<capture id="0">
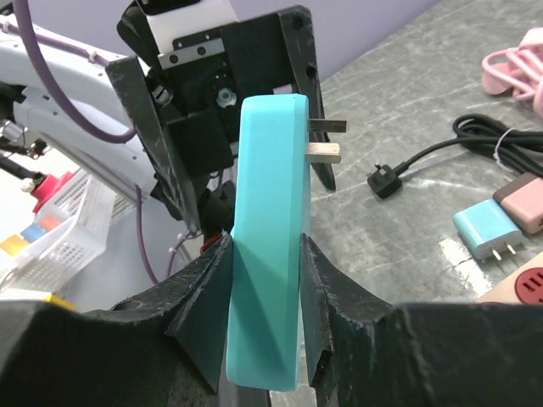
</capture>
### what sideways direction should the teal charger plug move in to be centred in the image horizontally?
left

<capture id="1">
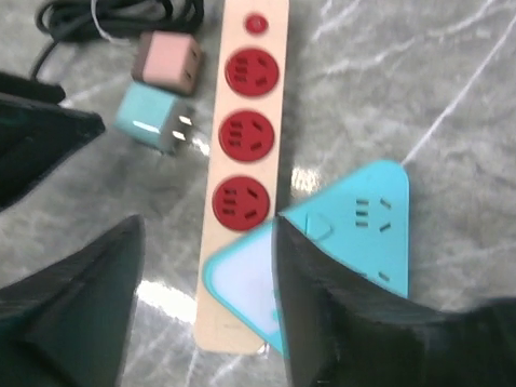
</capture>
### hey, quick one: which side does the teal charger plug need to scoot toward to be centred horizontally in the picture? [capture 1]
right

